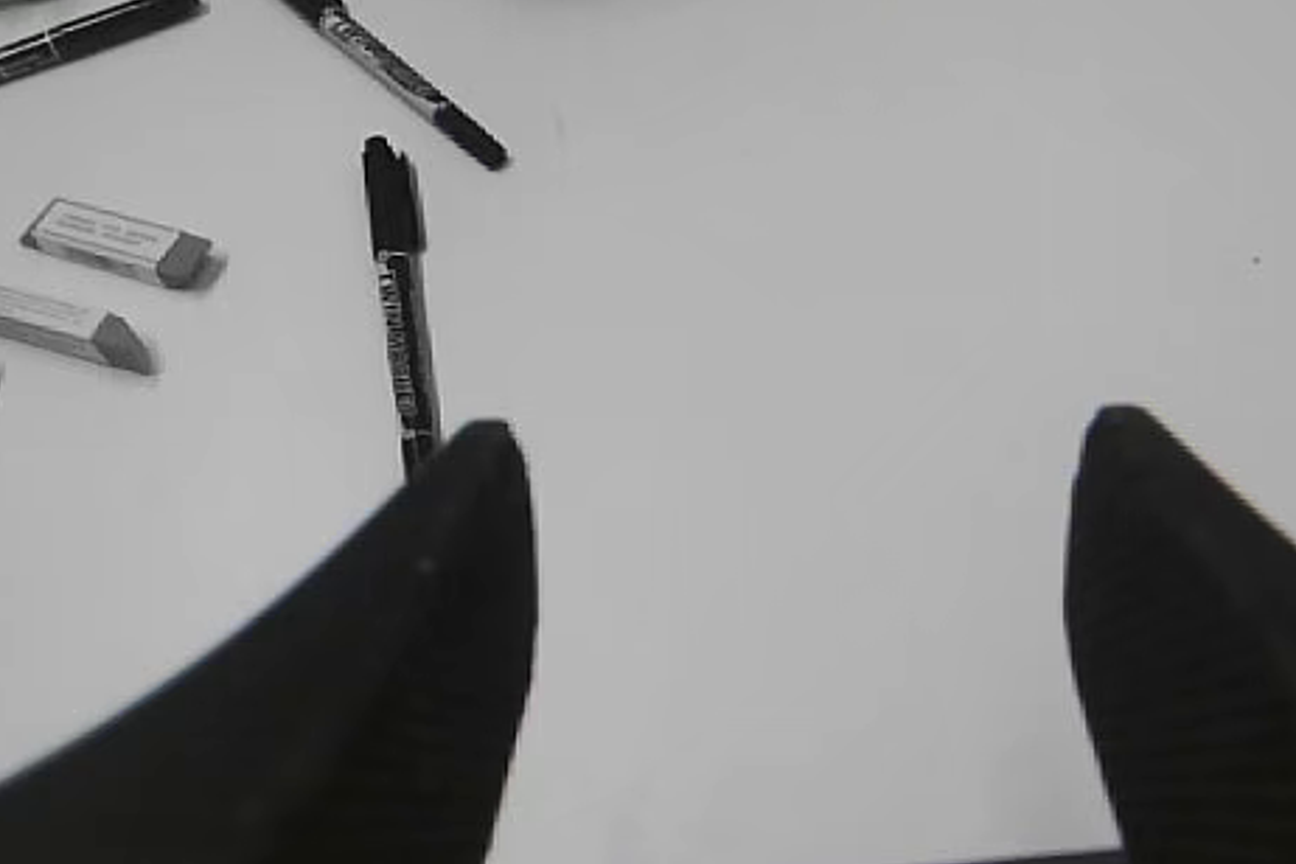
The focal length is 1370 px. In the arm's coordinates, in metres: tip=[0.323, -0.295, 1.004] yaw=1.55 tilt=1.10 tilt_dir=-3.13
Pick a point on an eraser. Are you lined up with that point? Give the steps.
Eraser: at (79, 234)
Where the gripper would land if lowered vertically: below the picture
Gap right in the picture ≈ -0.227 m
Gap up in the picture ≈ 0.211 m
Picture right, in the arm's axes = (cos(yaw), sin(yaw)) = (cos(1.55), sin(1.55)) = (0.021, 1.000)
Picture up, in the arm's axes = (-sin(yaw), cos(yaw)) = (-1.000, 0.021)
Move = gap right × picture right + gap up × picture up = -0.227 × (0.021, 1.000) + 0.211 × (-1.000, 0.021) = (-0.216, -0.223) m
Goal = tip + move = (0.323, -0.295) + (-0.216, -0.223) = (0.107, -0.518) m
Distance to move = √((-0.216)² + (-0.223)²) = 0.310 m
Lined up (within 0.02 m)? 0.310 ≥ 0.02, so no
